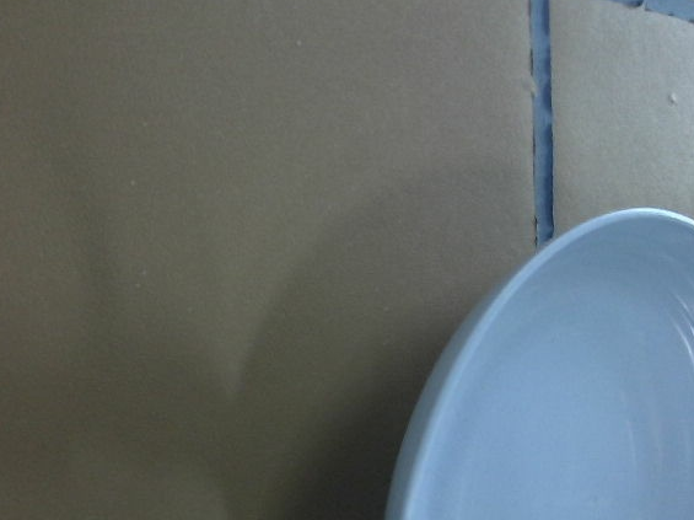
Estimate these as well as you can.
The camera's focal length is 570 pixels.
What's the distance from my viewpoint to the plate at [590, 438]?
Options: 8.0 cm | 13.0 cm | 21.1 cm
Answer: 21.1 cm
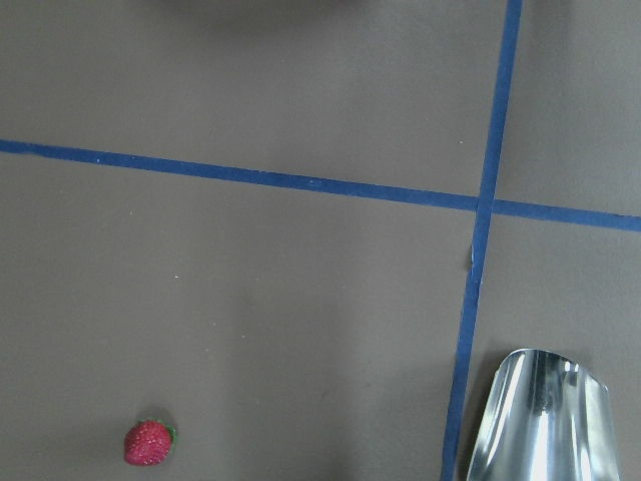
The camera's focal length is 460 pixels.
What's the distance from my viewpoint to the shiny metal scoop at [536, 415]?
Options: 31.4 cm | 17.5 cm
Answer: 31.4 cm
